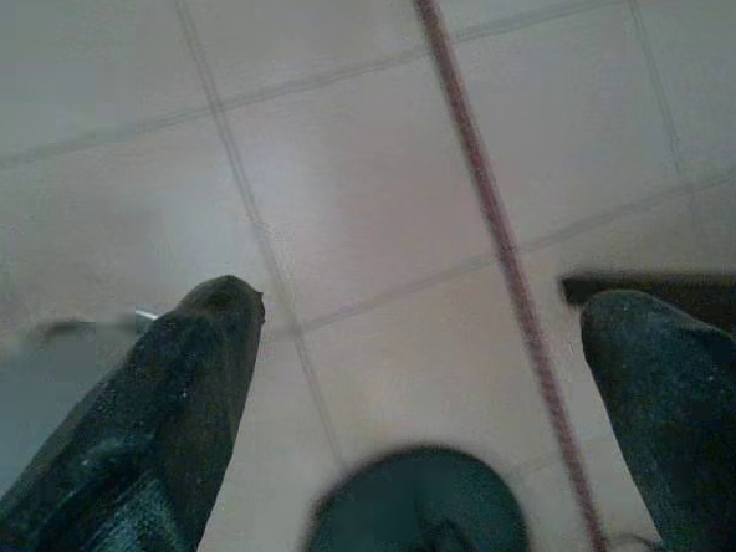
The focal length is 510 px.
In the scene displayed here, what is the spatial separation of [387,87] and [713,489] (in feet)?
2.326

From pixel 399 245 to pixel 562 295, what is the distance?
11.04 inches

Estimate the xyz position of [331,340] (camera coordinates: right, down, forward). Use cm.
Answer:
(-5.2, 8.8, 69.0)

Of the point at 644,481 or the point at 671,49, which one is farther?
the point at 671,49

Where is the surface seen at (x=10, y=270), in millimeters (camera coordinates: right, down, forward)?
(-431, -7, 597)

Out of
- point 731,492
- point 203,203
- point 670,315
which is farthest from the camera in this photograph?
point 203,203

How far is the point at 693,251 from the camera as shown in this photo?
845 millimetres

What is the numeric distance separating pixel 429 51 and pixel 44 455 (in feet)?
2.508

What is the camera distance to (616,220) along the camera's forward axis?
0.816 metres

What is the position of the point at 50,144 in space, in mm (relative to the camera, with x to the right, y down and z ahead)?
(-393, -162, 612)

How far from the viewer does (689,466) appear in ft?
0.219

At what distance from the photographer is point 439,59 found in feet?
2.385

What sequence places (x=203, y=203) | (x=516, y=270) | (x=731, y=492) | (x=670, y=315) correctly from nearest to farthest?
1. (x=731, y=492)
2. (x=670, y=315)
3. (x=203, y=203)
4. (x=516, y=270)

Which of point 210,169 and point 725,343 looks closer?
point 725,343

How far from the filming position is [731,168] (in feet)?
2.818

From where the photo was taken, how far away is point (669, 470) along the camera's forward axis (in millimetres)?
71

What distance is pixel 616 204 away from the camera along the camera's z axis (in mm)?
817

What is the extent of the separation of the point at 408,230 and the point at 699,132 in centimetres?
56.7

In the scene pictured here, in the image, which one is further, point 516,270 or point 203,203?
point 516,270

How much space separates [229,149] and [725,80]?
2.807 ft

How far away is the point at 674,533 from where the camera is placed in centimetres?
7.3

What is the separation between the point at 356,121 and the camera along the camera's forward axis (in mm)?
696

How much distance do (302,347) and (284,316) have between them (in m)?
0.050
